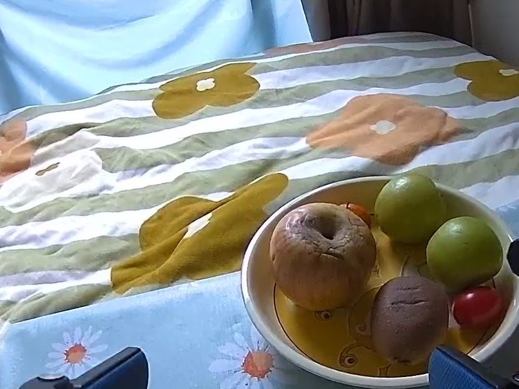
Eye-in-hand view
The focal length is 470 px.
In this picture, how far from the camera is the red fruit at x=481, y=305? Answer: Roughly 27.9 cm.
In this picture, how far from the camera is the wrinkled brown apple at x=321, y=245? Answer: Roughly 28.8 cm.
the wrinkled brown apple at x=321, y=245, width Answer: 6.7 cm
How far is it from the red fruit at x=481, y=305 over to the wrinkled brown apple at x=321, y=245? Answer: The distance is about 11.0 cm.
